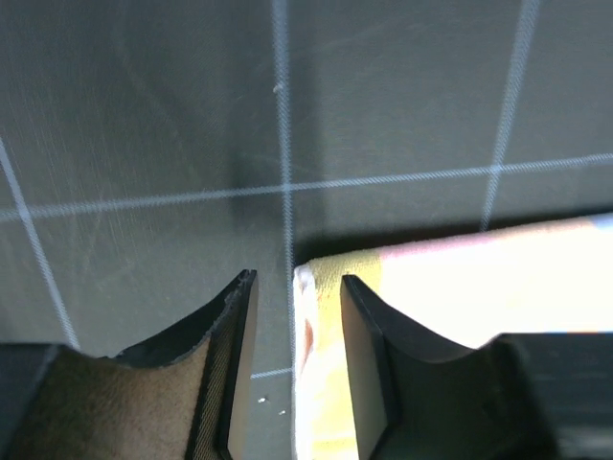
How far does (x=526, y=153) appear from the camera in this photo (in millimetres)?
184

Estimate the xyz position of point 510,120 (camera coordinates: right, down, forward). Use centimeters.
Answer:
(9.4, -5.2, 17.4)

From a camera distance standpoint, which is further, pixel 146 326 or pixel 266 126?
pixel 146 326

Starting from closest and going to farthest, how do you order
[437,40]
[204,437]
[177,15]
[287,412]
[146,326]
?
1. [204,437]
2. [177,15]
3. [437,40]
4. [146,326]
5. [287,412]

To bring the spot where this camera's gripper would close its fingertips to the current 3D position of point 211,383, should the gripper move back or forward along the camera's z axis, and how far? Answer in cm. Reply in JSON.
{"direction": "back", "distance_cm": 7.7}

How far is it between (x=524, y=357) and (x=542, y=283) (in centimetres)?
21.4

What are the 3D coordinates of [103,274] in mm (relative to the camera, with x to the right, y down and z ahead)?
(-89, 19, 164)

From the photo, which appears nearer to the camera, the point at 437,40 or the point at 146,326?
the point at 437,40

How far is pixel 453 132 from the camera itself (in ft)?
0.56

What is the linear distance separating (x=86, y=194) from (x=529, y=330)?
0.817ft

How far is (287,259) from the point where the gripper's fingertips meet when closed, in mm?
32

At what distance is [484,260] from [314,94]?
0.401 ft

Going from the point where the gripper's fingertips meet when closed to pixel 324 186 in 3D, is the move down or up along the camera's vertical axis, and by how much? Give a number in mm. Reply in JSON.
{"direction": "up", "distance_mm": 39}

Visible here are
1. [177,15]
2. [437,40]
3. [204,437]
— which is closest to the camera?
[204,437]

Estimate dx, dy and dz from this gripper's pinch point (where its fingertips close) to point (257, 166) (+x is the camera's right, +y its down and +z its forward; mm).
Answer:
(-18, -46, 9)

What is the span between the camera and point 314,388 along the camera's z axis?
216 mm

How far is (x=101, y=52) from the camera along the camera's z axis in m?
0.13

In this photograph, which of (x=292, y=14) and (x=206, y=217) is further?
(x=206, y=217)

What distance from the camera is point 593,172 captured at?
0.649ft

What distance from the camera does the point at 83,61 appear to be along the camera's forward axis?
0.13 meters

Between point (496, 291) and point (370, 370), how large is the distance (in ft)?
0.51

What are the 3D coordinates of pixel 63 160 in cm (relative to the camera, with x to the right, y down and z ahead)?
(-9.2, -2.7, 14.1)

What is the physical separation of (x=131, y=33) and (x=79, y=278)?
0.10m

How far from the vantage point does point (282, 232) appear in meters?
0.17

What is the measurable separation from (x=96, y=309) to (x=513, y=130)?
0.21m

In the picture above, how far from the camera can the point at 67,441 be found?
35 millimetres

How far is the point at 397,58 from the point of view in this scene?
151mm
